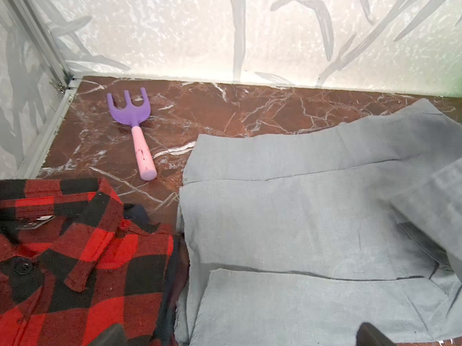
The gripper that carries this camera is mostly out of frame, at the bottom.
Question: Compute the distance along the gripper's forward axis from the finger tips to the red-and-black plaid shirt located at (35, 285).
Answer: Approx. 11.2 cm.

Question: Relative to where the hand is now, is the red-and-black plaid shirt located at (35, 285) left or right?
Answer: The red-and-black plaid shirt located at (35, 285)? left.

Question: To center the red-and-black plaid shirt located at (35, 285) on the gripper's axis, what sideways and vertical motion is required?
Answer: You'd move 19.9 cm to the left and 8.1 cm down.

